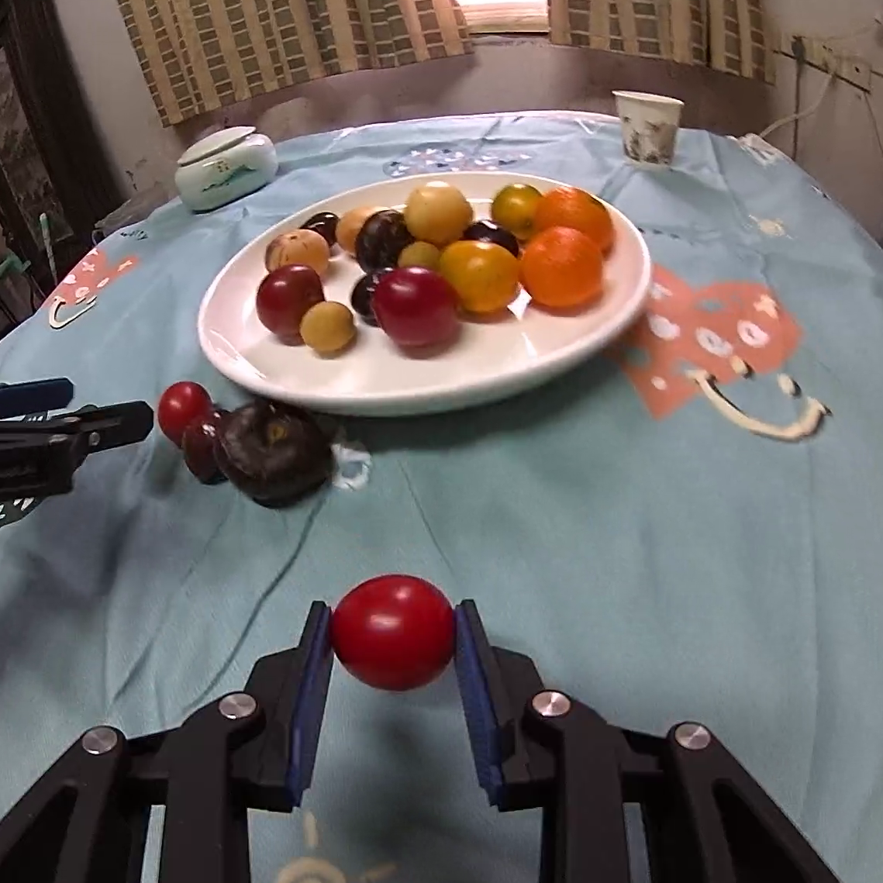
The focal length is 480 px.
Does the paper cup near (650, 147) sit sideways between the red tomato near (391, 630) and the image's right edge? yes
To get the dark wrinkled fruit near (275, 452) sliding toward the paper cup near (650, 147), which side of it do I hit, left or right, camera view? left
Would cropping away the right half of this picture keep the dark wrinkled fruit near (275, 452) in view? yes
